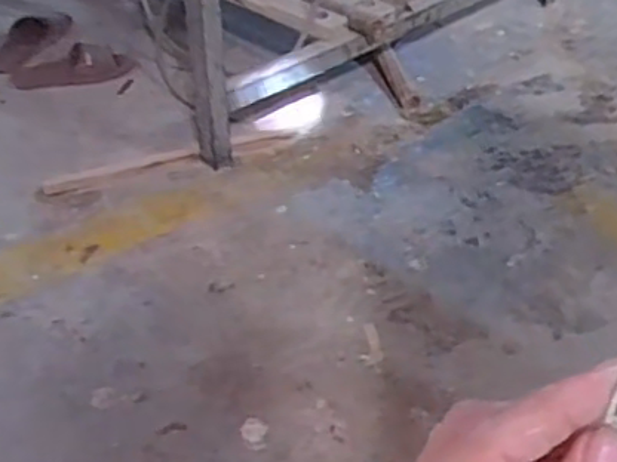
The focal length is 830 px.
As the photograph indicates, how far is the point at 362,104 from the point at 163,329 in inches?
26.62

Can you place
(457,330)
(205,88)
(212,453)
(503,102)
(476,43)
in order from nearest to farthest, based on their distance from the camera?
(212,453), (457,330), (205,88), (503,102), (476,43)

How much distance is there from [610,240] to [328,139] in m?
0.512

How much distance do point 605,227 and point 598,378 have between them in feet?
3.819

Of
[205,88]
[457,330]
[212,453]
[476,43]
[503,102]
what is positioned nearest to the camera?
[212,453]

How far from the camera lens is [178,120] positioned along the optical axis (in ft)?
5.033

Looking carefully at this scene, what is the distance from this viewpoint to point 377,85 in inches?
64.71

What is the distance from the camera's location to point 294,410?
40.74 inches

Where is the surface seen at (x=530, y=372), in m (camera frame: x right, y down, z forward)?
(0.290, 0.185, 1.089)

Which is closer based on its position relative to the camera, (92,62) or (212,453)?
(212,453)

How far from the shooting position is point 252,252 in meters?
1.259

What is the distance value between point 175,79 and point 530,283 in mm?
804

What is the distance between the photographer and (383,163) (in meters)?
1.446

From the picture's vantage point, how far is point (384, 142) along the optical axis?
59.07 inches

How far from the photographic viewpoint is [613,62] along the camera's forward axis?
1.719 metres

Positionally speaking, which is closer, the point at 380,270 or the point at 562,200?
the point at 380,270

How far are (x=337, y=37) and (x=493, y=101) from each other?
0.335 metres

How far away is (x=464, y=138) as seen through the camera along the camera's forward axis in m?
1.510

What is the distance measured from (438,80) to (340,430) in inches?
34.20

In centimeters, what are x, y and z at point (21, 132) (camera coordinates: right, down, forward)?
(-51.8, -17.8, 148.9)

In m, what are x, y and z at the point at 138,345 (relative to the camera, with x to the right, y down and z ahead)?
(-0.227, 0.153, 1.103)

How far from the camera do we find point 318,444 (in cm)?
99.1
